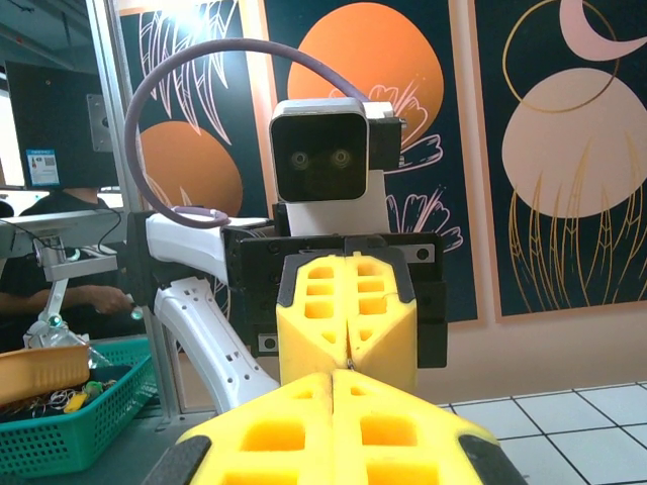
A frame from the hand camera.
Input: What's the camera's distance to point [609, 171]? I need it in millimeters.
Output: Point [609, 171] sits about 682 millimeters away.
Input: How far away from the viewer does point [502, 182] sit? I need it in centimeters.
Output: Approximately 69.2 centimeters.
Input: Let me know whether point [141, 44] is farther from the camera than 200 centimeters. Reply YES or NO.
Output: NO
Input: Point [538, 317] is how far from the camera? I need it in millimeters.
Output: It's 713 millimeters away.
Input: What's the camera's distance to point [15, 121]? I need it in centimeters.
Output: It's roughly 71.0 centimeters from the lens.
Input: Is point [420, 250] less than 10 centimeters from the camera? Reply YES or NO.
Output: NO
